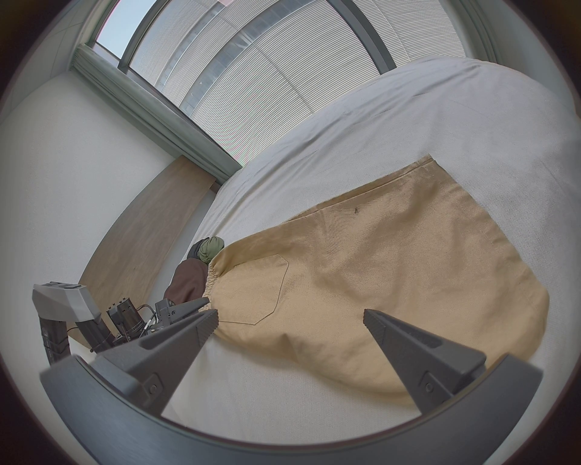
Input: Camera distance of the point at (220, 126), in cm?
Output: Around 107.3 cm.
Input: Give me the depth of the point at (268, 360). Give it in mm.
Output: Around 179 mm.
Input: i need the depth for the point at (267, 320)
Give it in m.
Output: Around 0.170 m.
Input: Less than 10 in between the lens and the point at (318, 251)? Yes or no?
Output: Yes.
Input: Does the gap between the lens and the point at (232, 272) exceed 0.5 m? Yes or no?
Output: No.
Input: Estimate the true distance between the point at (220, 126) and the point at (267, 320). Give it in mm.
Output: Around 1432 mm.
